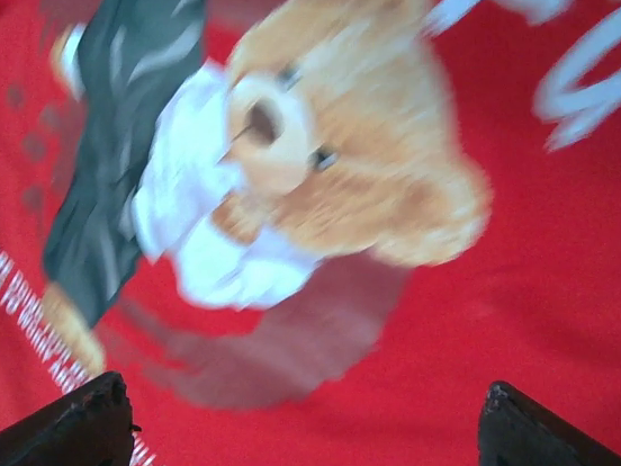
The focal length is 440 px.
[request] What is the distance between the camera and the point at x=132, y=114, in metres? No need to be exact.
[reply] 0.22 metres
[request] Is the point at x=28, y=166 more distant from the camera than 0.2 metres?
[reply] yes
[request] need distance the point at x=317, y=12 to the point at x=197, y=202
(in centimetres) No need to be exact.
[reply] 10 centimetres
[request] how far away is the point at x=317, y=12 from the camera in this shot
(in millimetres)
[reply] 191 millimetres
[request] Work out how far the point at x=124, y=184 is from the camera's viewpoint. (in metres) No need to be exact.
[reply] 0.23 metres
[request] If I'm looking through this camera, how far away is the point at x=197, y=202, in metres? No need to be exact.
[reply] 0.22 metres
